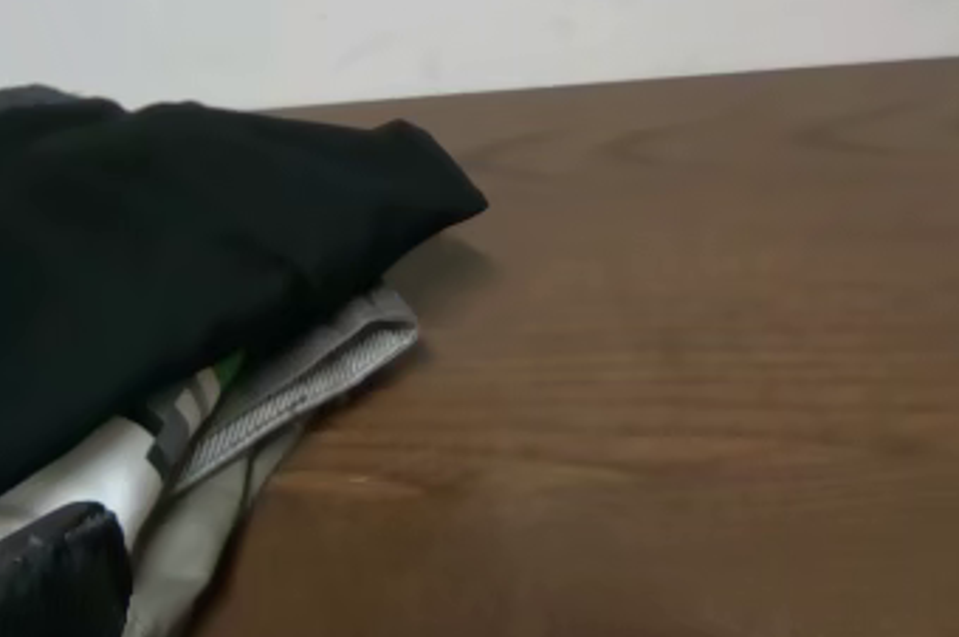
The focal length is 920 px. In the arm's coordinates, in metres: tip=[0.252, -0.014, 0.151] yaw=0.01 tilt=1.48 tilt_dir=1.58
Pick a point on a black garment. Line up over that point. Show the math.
Black garment: pixel (91, 246)
Spot straight below the gripper: below the picture
Error right in the picture ≈ -0.150 m
Error up in the picture ≈ 0.180 m
Picture right, in the arm's axes = (cos(yaw), sin(yaw)) = (cos(0.01), sin(0.01)) = (1.000, 0.010)
Picture up, in the arm's axes = (-sin(yaw), cos(yaw)) = (-0.010, 1.000)
Move = error right × picture right + error up × picture up = -0.150 × (1.000, 0.010) + 0.180 × (-0.010, 1.000) = (-0.152, 0.178) m
Target = tip + move = (0.252, -0.014) + (-0.152, 0.178) = (0.100, 0.164) m
Length of the move = √((-0.152)² + 0.178²) = 0.234 m
Already lined up (within 0.02 m)? 0.234 ≥ 0.02, so no
